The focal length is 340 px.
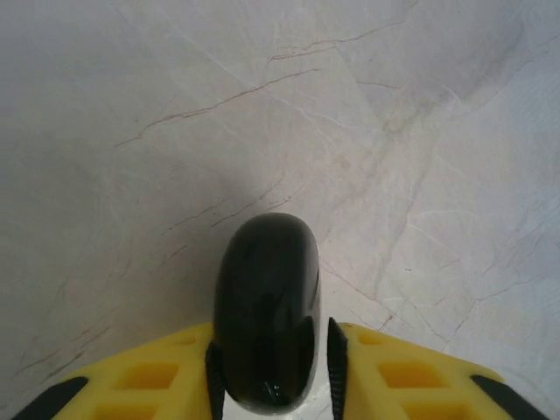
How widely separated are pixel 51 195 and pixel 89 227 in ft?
0.04

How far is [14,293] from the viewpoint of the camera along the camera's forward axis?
7.5 cm

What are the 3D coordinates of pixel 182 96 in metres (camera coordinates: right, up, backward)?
(-0.025, 0.031, -0.093)

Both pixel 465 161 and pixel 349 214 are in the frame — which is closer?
pixel 349 214

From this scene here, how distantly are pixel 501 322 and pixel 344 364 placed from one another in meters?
0.21

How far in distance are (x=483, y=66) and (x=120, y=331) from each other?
21.6cm

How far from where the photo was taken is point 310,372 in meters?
0.08

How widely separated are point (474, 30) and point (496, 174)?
0.274ft

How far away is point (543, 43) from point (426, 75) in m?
0.15

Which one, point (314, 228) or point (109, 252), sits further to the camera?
point (314, 228)

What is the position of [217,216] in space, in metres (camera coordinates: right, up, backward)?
(-0.017, -0.002, -0.102)

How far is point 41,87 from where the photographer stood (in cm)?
7.5

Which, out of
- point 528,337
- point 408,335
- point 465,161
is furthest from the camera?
point 528,337

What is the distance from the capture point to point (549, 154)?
258mm

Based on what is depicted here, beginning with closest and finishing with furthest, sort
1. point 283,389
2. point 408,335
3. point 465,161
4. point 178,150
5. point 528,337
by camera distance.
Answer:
point 283,389
point 178,150
point 408,335
point 465,161
point 528,337

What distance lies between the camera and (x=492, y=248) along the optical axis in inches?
8.29

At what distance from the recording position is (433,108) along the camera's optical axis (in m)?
0.16

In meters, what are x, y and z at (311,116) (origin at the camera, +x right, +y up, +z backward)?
(0.013, 0.033, -0.120)

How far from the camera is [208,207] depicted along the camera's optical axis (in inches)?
3.93

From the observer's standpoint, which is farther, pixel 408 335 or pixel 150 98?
pixel 408 335

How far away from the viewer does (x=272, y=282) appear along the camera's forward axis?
0.07 meters

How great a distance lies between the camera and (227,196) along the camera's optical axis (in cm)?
10.3
